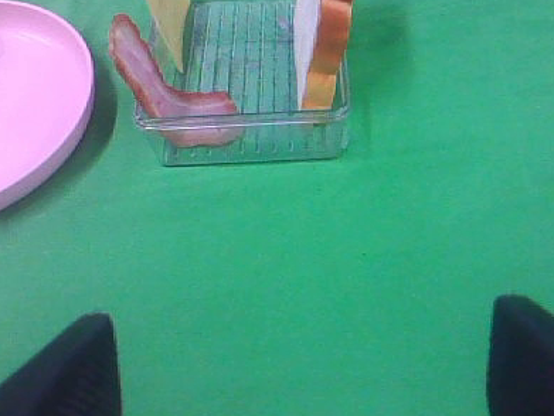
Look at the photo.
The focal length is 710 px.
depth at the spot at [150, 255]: 0.42 metres
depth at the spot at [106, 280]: 0.41 metres
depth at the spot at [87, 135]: 0.48 metres
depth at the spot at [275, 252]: 0.41 metres
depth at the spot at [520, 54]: 0.50 metres
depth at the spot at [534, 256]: 0.40 metres
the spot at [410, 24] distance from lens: 0.53 metres
